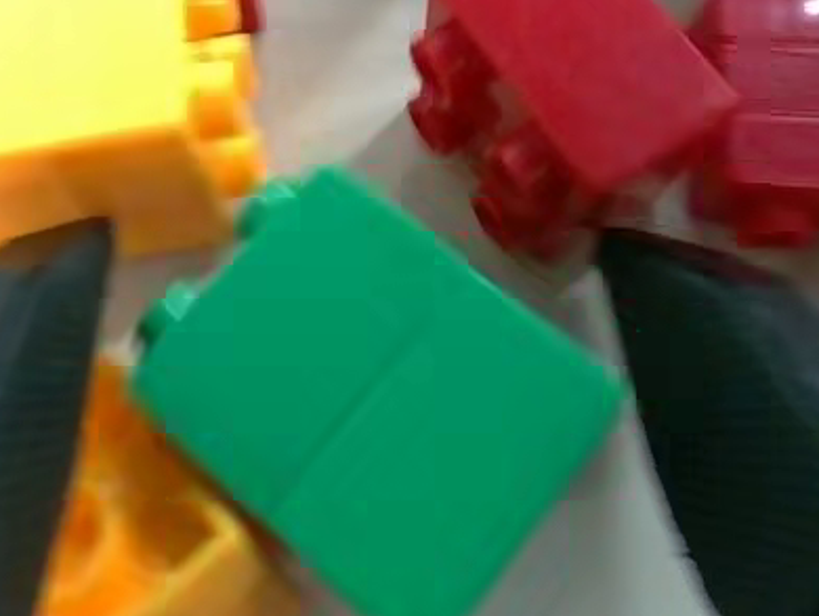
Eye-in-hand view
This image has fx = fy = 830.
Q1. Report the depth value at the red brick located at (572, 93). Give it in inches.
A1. 3.6 inches

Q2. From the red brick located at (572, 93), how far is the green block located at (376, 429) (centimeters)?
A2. 4.2 centimeters

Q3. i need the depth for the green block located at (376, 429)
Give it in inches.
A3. 3.2 inches

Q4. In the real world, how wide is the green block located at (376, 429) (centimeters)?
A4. 4.0 centimeters

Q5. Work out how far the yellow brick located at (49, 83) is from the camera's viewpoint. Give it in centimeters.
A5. 9.1 centimeters

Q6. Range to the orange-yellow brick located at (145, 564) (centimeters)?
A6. 8.4 centimeters

